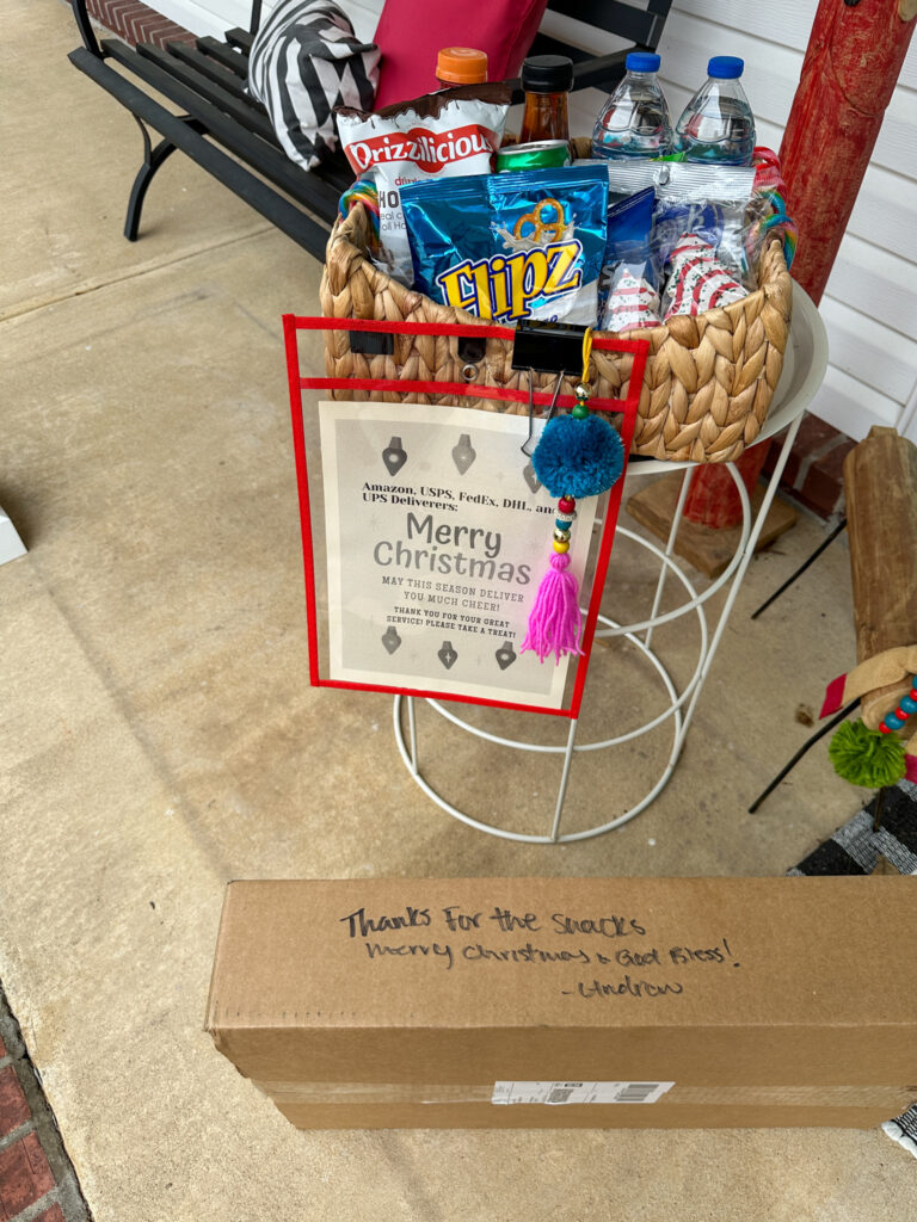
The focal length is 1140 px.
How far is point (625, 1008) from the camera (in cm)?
84.9
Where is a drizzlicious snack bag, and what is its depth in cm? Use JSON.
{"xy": [422, 150], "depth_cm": 88.9}
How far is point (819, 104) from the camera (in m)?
1.159
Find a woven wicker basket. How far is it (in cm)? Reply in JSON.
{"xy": [676, 380], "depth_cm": 78.7}
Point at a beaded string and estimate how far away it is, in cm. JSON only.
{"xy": [578, 414], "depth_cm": 78.2}
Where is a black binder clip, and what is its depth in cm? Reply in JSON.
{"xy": [547, 360], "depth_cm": 77.7}
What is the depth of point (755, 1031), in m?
0.843
